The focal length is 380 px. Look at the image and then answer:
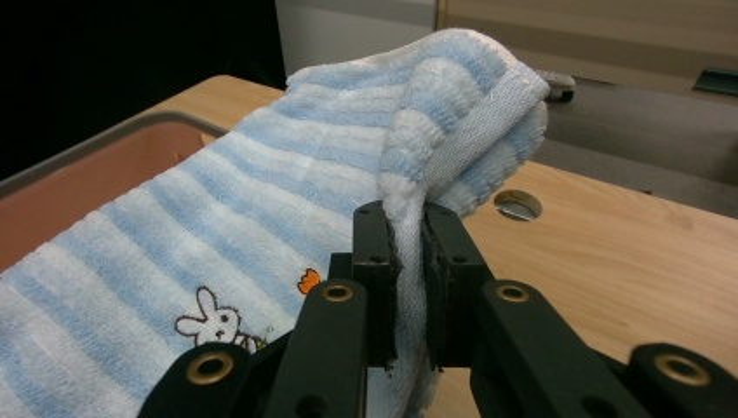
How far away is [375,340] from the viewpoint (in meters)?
0.080

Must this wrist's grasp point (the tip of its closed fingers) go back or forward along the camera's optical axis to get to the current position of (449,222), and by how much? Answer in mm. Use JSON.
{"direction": "back", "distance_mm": 19}

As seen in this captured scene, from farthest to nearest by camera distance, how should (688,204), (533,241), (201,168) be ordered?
(688,204) → (533,241) → (201,168)

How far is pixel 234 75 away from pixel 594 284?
1646 millimetres

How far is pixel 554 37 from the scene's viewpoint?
1167 mm

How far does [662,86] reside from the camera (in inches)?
42.96

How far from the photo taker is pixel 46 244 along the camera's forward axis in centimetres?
12.2

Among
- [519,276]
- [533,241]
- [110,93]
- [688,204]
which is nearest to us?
[519,276]

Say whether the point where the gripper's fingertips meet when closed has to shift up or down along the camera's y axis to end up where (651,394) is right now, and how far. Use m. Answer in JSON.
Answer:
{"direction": "down", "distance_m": 0.017}

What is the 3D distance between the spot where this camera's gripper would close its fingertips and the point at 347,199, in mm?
30

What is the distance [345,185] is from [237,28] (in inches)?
61.07

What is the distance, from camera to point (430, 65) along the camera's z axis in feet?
0.385

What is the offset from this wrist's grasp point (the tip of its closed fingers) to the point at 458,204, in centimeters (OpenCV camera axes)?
(2.1, -1.0, 1.0)

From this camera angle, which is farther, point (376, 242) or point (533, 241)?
point (533, 241)

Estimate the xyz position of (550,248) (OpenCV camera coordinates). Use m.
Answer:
(0.172, 0.036, 0.352)

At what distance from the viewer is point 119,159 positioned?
37.4 centimetres

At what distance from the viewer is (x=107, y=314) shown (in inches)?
4.41

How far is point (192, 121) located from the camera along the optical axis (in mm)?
378

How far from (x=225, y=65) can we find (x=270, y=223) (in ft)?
5.257

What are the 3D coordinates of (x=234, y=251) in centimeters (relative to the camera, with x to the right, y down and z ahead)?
(-4.9, 1.5, 13.9)

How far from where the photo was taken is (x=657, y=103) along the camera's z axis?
164.0cm

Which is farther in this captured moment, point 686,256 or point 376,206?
point 686,256

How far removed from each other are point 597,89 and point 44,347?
82.91 inches

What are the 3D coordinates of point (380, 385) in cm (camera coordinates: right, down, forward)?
(0.3, 4.1, 8.8)

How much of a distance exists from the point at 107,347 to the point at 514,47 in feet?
4.587

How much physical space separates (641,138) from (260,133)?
1.712 meters

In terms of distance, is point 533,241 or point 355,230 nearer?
point 355,230
